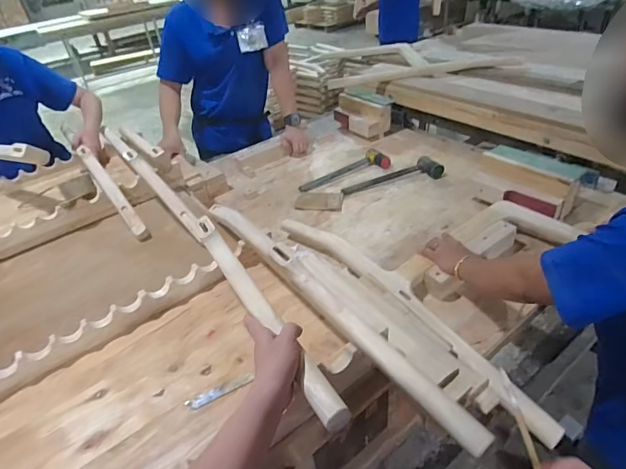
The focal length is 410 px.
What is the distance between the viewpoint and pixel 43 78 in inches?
52.46

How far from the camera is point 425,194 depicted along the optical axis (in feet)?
4.11

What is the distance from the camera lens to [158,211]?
1059 millimetres

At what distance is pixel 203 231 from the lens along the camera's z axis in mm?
688

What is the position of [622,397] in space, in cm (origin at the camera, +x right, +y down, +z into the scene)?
(51.5, 27.1, 67.7)

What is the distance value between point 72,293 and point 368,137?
1.11 meters

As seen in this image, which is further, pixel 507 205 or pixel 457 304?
pixel 507 205

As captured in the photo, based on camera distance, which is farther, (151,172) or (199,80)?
(199,80)

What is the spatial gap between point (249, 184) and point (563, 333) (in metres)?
1.01

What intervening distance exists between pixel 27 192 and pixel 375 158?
108.9cm

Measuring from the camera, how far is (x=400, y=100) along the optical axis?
63.21 inches

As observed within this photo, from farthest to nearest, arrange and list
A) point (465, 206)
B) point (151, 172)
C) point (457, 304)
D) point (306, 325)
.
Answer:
point (465, 206) → point (151, 172) → point (457, 304) → point (306, 325)

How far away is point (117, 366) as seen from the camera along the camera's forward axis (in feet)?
2.15

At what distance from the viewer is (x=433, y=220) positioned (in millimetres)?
1143

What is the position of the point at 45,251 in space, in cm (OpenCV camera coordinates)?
(-65.0, 4.2, 99.0)

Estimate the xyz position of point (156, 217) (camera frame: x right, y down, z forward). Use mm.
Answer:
(-398, -43, 1039)

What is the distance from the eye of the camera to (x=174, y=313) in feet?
2.39

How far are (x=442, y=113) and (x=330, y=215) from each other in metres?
0.67

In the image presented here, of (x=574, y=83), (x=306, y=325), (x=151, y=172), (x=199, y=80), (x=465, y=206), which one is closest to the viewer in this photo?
(x=306, y=325)

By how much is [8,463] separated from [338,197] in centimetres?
97.3

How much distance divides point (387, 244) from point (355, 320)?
1.772 ft

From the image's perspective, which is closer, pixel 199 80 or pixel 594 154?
pixel 594 154

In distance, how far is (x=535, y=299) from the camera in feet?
2.08
